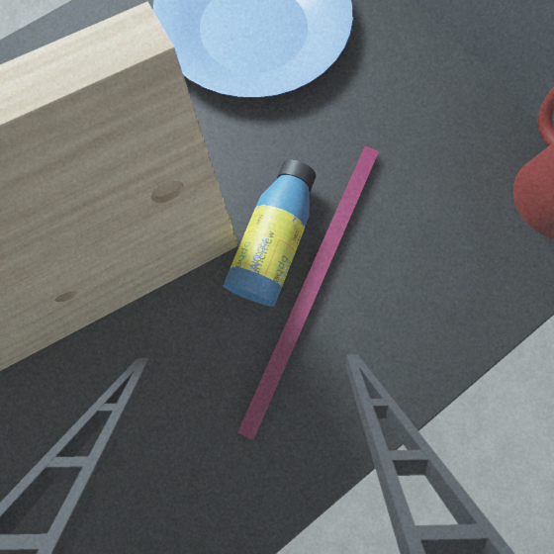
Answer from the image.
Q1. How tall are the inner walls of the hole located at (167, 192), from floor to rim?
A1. 0.4 cm

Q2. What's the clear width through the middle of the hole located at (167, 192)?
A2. 1.8 cm

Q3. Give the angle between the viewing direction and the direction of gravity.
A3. 13°

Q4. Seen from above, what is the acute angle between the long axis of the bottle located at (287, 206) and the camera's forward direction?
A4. 19°

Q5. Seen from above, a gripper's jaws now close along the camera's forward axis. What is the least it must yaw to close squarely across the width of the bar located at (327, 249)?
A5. 66°

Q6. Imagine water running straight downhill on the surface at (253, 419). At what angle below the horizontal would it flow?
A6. 0°

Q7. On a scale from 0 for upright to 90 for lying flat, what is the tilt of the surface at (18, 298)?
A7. 0°

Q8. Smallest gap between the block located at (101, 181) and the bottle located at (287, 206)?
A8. 0.6 cm

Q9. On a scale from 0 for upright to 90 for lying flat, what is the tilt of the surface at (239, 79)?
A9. 65°

